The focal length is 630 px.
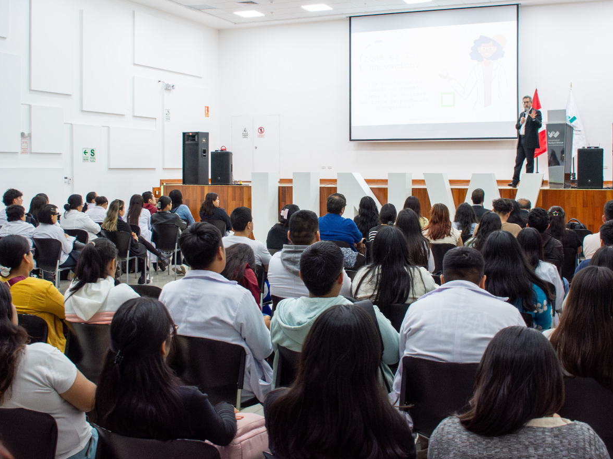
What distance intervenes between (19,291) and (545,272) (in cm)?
305

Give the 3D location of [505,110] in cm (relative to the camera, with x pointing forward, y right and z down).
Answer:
(1302, 419, -252)

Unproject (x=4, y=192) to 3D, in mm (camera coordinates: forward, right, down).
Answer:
(10236, -4913, -616)

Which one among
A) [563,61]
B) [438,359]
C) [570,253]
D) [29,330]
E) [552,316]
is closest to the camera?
[438,359]

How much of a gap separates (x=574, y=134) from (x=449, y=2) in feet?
12.3

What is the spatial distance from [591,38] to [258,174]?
7.52 m

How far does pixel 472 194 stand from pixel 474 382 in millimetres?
5157

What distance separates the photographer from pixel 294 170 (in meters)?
15.2

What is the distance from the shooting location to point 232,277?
3738 mm

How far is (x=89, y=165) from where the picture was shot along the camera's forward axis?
11.9 metres

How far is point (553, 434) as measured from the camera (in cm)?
159

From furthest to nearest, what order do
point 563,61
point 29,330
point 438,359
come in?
point 563,61, point 29,330, point 438,359

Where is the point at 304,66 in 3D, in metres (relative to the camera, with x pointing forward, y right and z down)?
(15.01, -0.04, -3.96)

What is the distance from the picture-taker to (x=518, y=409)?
62.1 inches

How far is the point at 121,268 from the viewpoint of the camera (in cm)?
861

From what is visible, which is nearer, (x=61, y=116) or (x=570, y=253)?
(x=570, y=253)

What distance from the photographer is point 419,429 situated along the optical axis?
2659 mm

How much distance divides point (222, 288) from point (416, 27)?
11819mm

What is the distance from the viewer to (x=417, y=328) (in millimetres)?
2656

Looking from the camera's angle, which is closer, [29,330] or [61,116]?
[29,330]

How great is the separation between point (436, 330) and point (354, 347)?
0.94 m

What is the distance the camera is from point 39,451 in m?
2.04

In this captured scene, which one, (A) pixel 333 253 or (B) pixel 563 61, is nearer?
(A) pixel 333 253
